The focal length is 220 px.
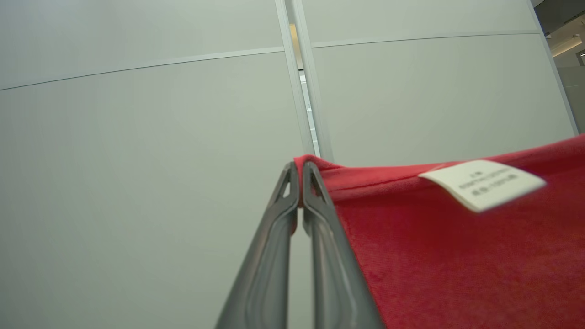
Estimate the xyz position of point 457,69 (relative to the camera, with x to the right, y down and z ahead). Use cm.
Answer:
(61.8, -32.3, 82.0)

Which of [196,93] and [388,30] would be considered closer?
[196,93]

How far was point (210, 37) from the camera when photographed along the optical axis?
0.67 meters

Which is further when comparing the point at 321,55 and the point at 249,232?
the point at 321,55

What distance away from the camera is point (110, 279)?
1.809ft

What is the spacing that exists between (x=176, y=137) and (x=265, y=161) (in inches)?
10.26

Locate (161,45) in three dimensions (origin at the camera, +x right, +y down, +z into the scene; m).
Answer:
(-0.388, -0.324, 0.641)

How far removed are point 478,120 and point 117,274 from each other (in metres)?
1.23

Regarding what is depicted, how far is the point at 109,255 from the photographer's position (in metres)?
0.56

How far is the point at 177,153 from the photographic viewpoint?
62.0cm

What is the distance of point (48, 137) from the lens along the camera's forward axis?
1.844ft

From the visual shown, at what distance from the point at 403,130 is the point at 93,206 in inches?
37.01

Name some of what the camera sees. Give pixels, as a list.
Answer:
- garment (457,256)
- white care label (481,183)

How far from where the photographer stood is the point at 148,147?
23.99 inches

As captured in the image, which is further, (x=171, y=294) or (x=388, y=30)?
(x=388, y=30)

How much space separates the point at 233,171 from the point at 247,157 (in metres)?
0.06

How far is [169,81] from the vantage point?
2.097 feet

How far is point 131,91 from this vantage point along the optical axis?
616 millimetres
